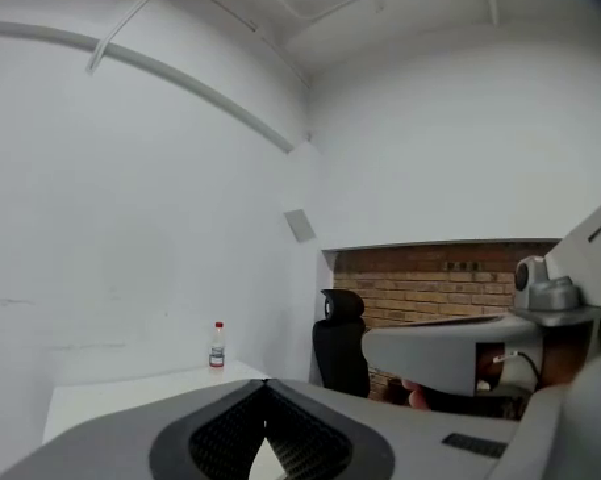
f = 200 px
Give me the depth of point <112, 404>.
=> It's about 11.4in away.
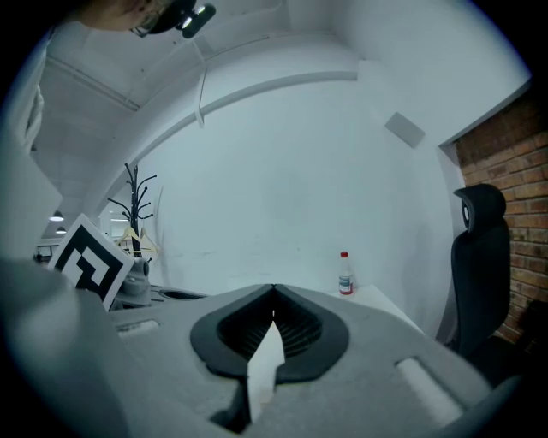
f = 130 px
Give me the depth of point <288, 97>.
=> It's about 28.0in away.
